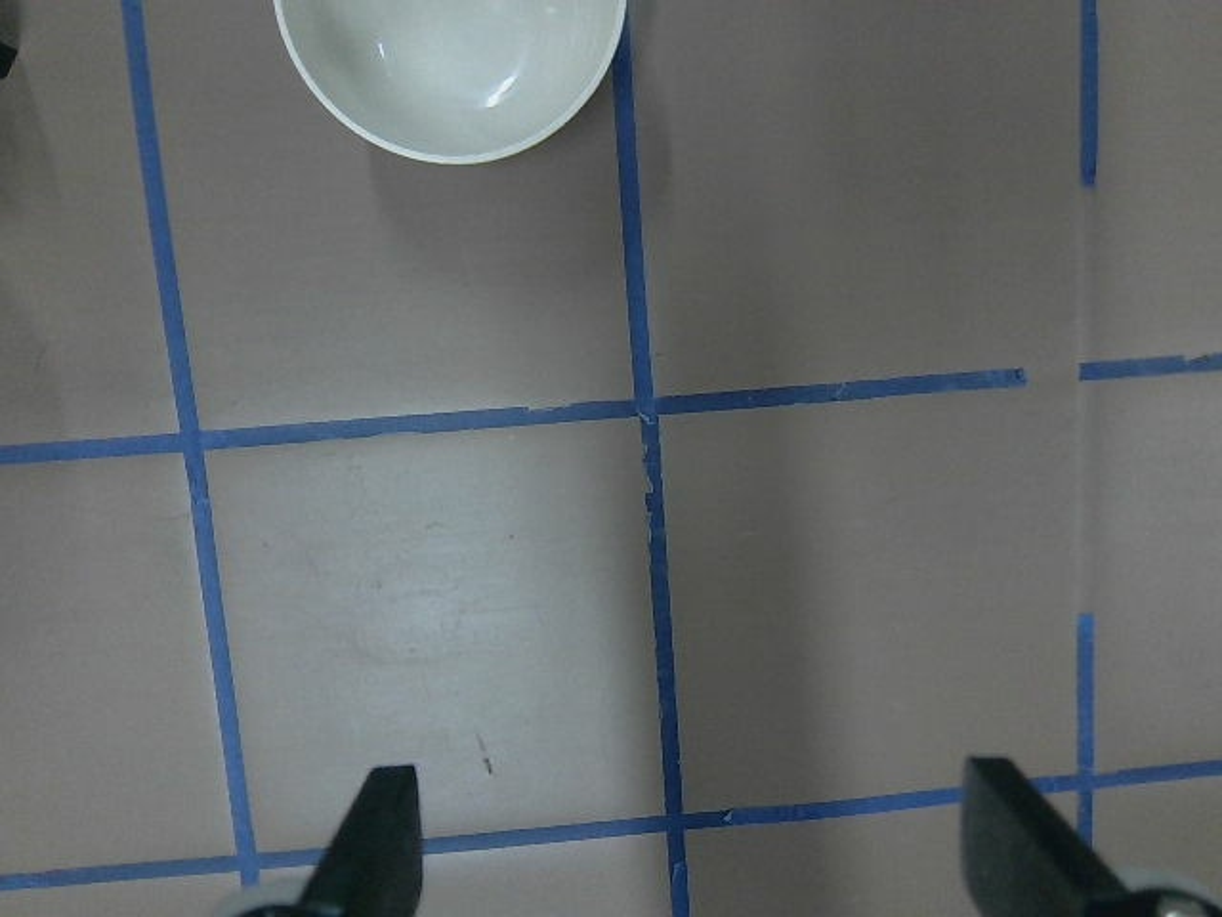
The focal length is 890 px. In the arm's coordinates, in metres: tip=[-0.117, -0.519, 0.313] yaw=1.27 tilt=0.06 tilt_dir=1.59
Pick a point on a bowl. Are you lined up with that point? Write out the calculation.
Bowl: pixel (443, 81)
Where the gripper would land: (609, 512)
Gap right in the image ≈ -0.078 m
Gap up in the image ≈ 0.223 m
Image right, in the arm's axes = (cos(yaw), sin(yaw)) = (cos(1.27), sin(1.27)) = (0.296, 0.955)
Image up, in the arm's axes = (-sin(yaw), cos(yaw)) = (-0.955, 0.296)
Move = gap right × image right + gap up × image up = -0.078 × (0.296, 0.955) + 0.223 × (-0.955, 0.296) = (-0.236, -0.008) m
Goal = tip + move = (-0.117, -0.519) + (-0.236, -0.008) = (-0.353, -0.527) m
Distance to move = √((-0.236)² + (-0.008)²) = 0.236 m
Lined up (within 0.02 m)? 0.236 ≥ 0.02, so no
